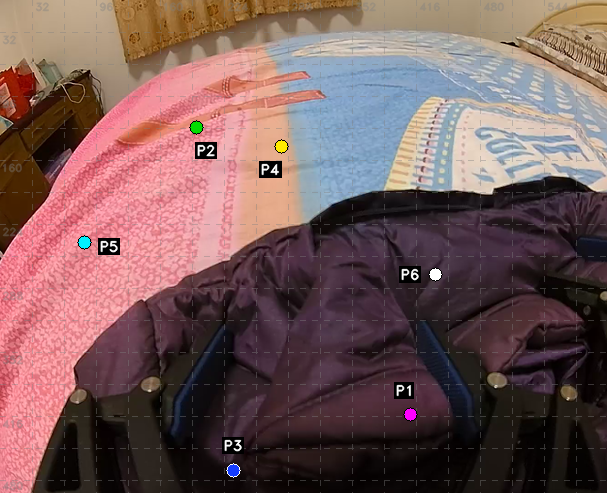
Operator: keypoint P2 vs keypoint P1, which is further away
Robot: keypoint P2
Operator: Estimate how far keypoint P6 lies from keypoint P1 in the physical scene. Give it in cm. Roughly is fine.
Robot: 7
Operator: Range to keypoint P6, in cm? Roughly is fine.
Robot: 12
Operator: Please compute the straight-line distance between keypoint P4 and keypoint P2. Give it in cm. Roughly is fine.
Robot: 13
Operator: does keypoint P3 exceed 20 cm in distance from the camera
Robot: No.
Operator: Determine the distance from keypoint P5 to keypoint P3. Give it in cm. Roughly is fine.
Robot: 20
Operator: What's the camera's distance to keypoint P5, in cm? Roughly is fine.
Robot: 18
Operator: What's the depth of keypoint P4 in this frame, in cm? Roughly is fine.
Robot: 23
